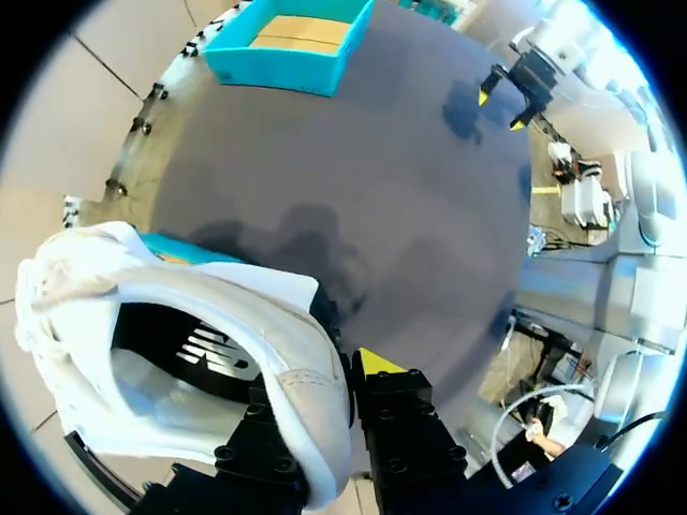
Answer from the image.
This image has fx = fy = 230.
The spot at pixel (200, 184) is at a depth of 400 mm.
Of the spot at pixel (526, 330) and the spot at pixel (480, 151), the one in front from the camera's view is the spot at pixel (480, 151).
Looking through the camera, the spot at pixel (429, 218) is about 465 mm away.
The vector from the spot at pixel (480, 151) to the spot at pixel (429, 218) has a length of 268 mm.
